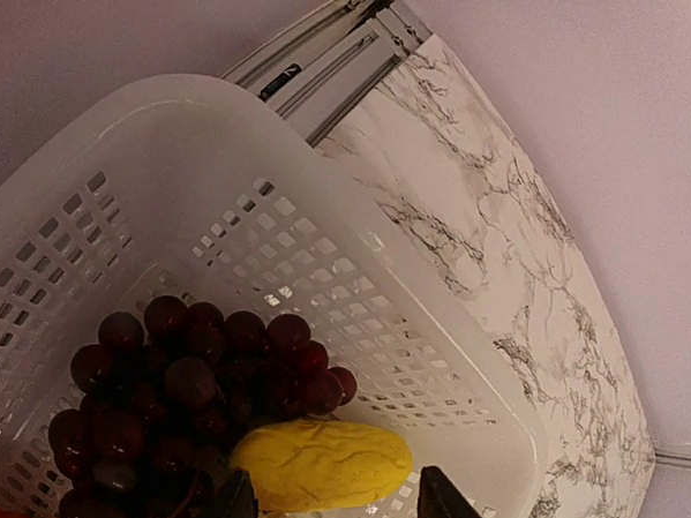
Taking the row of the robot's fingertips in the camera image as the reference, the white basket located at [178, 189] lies above it.
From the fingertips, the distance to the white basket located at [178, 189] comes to 11.7 cm.
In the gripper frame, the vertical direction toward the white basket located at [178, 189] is up.
